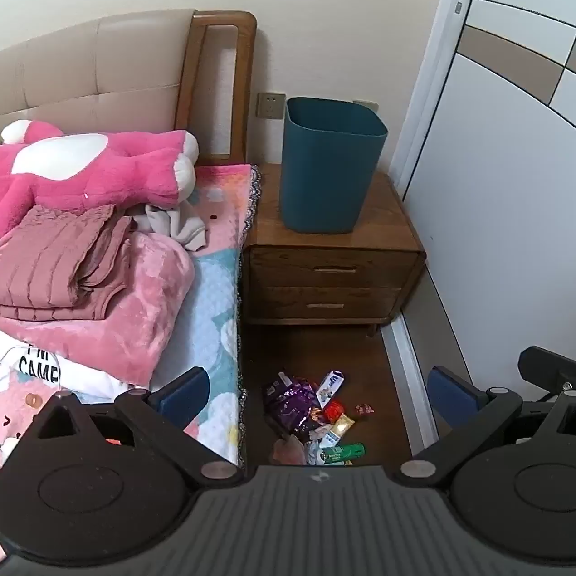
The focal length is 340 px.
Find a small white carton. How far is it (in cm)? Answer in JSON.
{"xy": [329, 386], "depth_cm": 98.8}
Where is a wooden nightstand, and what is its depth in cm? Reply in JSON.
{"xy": [336, 259], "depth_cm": 86.5}
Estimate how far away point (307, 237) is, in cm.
82.6
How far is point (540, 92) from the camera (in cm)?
48.1
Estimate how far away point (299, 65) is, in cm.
80.5
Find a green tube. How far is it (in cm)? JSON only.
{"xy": [341, 454], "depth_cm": 89.4}
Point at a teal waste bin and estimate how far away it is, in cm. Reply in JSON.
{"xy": [329, 168], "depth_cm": 68.0}
